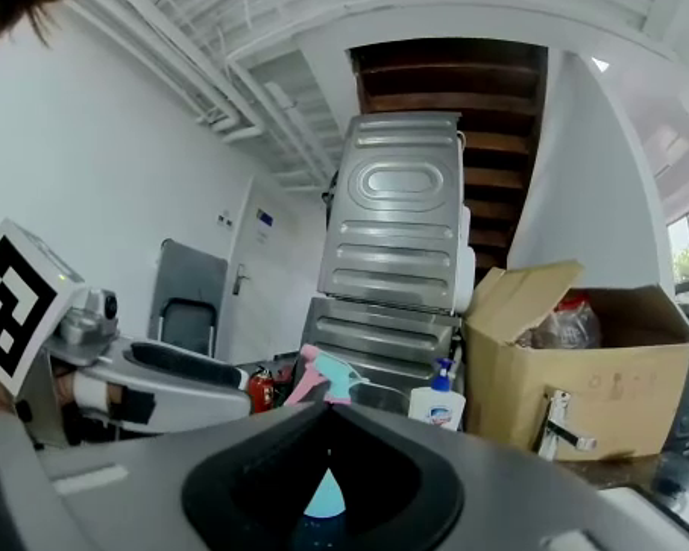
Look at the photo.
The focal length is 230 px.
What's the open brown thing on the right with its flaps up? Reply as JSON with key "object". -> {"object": "box"}
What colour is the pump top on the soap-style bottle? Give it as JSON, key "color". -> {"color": "blue"}
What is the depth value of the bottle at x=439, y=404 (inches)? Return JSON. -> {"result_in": 12.6}
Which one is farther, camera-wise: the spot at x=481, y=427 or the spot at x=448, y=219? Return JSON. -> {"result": "spot at x=448, y=219"}
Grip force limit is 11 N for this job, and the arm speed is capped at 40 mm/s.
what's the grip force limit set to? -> The grip force limit is 11 N.
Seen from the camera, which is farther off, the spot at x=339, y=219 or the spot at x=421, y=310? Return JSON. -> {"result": "spot at x=339, y=219"}
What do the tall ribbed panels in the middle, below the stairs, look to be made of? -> Shiny sheet metal
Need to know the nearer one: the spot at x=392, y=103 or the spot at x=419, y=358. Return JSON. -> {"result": "spot at x=419, y=358"}
